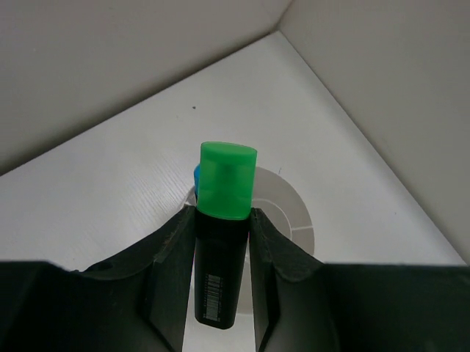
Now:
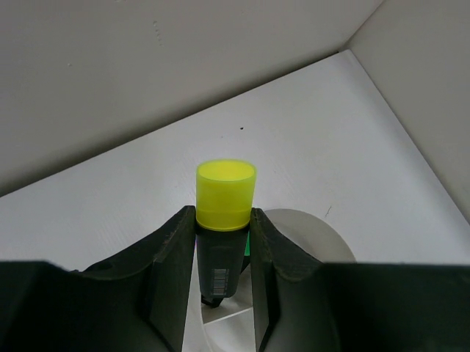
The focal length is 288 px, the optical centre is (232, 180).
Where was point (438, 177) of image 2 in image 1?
[365, 131]
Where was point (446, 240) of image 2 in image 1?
[377, 181]
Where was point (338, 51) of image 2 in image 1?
[269, 32]
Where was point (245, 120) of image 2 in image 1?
[201, 99]
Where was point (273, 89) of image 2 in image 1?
[220, 69]
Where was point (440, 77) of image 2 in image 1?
[355, 47]
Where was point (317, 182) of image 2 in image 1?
[269, 146]
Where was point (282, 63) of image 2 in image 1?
[225, 45]
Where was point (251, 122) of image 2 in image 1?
[205, 100]
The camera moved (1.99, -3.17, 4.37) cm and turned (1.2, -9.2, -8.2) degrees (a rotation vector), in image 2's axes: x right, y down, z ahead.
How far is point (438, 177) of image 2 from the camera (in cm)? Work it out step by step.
Match in image 1: (365, 131)
Lens distortion: small
Without the rotation = (365, 131) rotated by (-1.2, 9.2, 8.2) degrees = (432, 158)
Disparity in y = 158 − 177 = -19 px
Pixels from centre = 158 − 180 = -22 px
Depth = (focal length × move down − pixels from centre × move ahead) ÷ disparity = (288 × (-3.17) − (-22) × 4.37) ÷ (-19) = (-912.96 − (-96.14)) ÷ (-19) = -816.82 ÷ (-19) = 43.0 cm
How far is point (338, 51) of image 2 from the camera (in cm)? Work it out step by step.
Match in image 1: (269, 32)
Lens distortion: small
Without the rotation = (269, 32) rotated by (-1.2, 9.2, 8.2) degrees = (338, 44)
Disparity in y = 44 − 51 = -7 px, too small to triangulate
Depth ≈ 45.2 cm
